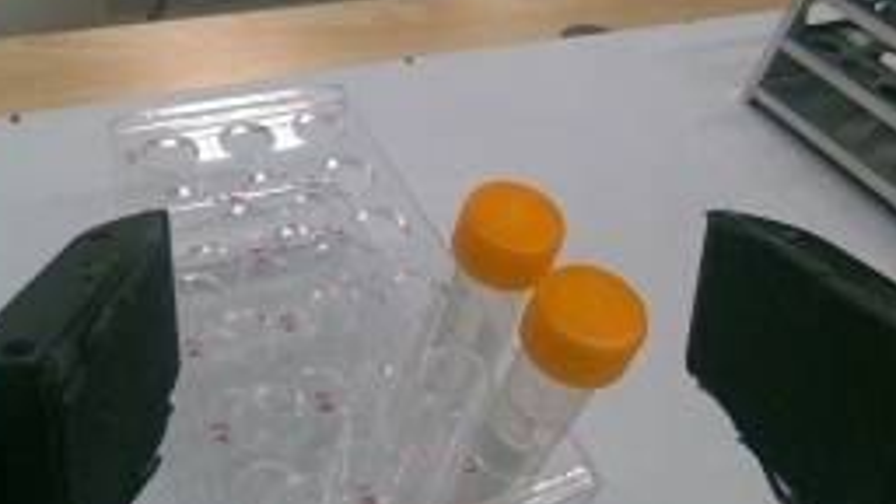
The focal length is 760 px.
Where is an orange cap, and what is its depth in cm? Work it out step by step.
Location: (582, 327)
Opposite edges: (556, 380), (610, 274)
Span in pixels = √((610 - 556)² + (380 - 274)²) = 119 px
Real span ≈ 2.2 cm
Distance from the camera = focal length × real span / span in pixels = 760 × 2.2 / 119 = 14.1 cm
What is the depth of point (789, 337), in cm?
8.3
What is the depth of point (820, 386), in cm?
7.8
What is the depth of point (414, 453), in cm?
16.9
